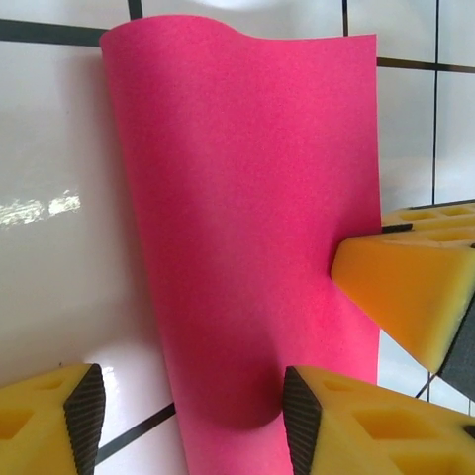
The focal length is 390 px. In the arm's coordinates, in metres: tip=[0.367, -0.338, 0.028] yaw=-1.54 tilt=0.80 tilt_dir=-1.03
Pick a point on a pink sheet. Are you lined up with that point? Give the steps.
Pink sheet: at (247, 134)
Spot straight below the gripper: (179, 374)
Offset right in the image ≈ 0.015 m
Offset up in the image ≈ 0.060 m
Image right, in the arm's axes = (cos(yaw), sin(yaw)) = (cos(-1.54), sin(-1.54)) = (0.031, -1.000)
Image up, in the arm's axes = (-sin(yaw), cos(yaw)) = (1.000, 0.031)
Move = offset right · image right + offset up · image up = 0.015 · (0.031, -1.000) + 0.060 · (1.000, 0.031) = (0.060, -0.013) m
New position = tip + move = (0.367, -0.338) + (0.060, -0.013) = (0.427, -0.351) m
Distance to move = √(0.060² + (-0.013)²) = 0.061 m
Lined up (within 0.02 m)? 0.061 ≥ 0.02, so no
